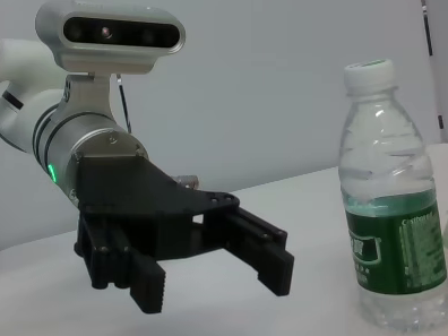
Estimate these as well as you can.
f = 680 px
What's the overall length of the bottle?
6.9 inches
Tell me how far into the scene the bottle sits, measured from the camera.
17.3 inches
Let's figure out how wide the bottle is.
2.3 inches
